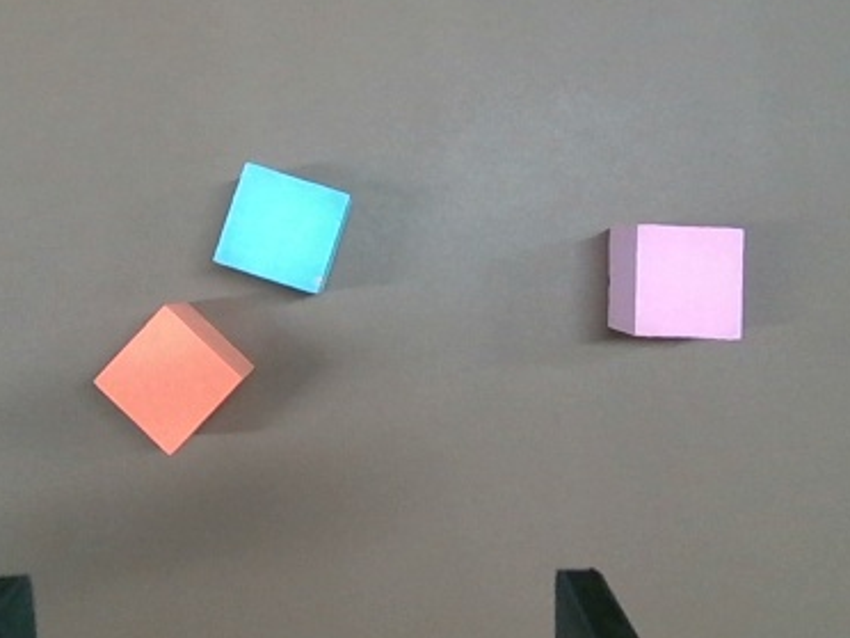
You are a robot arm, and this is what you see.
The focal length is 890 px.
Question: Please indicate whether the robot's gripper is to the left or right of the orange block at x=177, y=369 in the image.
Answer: Right.

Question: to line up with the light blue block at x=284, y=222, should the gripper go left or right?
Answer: Left.

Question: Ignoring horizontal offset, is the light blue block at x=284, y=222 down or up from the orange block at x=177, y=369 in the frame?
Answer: Up.

